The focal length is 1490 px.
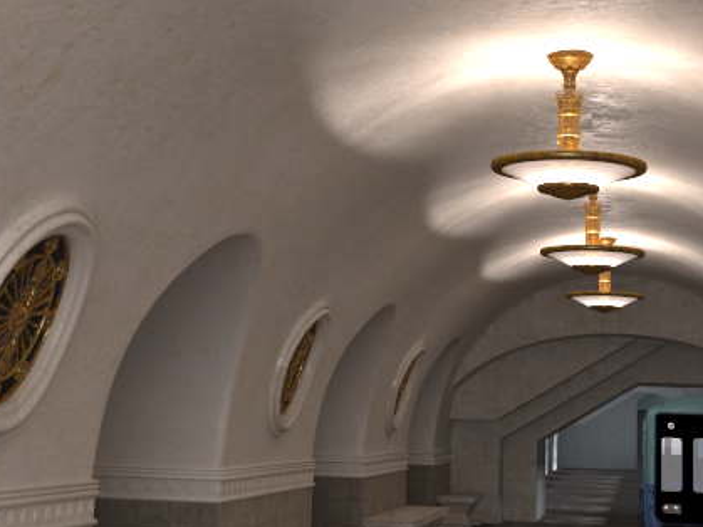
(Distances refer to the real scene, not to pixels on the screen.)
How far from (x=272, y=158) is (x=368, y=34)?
1413 mm

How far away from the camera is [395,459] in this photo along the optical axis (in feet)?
64.3

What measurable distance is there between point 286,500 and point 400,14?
21.7 ft

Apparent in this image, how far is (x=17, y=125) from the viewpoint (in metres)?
6.50

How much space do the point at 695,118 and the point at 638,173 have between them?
163 centimetres

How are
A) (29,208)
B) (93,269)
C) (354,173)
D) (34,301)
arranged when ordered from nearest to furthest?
1. (29,208)
2. (34,301)
3. (93,269)
4. (354,173)

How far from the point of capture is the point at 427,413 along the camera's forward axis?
23.4 metres

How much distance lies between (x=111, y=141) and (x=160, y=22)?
87cm

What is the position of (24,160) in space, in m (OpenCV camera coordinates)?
(-1.47, -0.47, 6.76)

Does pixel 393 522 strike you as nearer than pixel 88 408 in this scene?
No

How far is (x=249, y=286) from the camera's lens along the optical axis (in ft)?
36.7

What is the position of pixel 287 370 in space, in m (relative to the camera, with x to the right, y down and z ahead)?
(-0.55, 0.92, 13.19)

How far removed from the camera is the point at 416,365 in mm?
19499

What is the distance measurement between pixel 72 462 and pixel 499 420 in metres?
17.3

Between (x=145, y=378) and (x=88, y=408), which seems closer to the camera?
(x=88, y=408)

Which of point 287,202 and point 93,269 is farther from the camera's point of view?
point 287,202

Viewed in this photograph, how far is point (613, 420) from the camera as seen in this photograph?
6062 centimetres

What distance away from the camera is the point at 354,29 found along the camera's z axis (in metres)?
8.19

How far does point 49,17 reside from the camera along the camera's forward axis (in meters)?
6.04

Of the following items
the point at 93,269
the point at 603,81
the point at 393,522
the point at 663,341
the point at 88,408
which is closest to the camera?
the point at 93,269

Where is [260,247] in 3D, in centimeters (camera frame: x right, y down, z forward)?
(-65, -12, 1074)

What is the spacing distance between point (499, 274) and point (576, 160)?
1079 centimetres

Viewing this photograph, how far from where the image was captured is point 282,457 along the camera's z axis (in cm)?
1360
